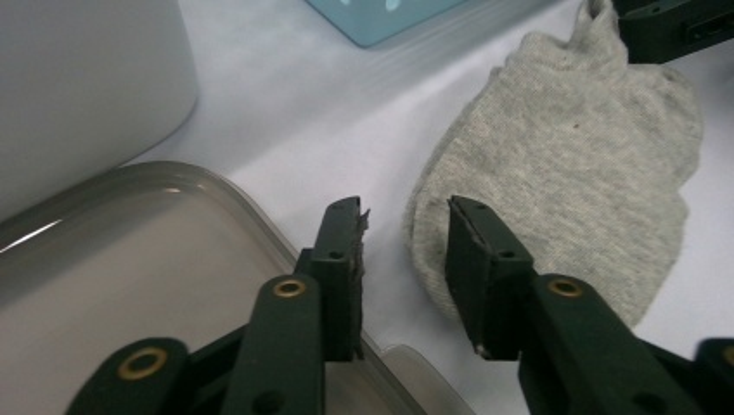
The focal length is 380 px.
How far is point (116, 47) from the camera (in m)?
0.095
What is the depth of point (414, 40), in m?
0.173
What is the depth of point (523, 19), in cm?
19.0
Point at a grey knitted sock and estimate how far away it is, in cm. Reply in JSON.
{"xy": [570, 146], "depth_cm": 11.5}
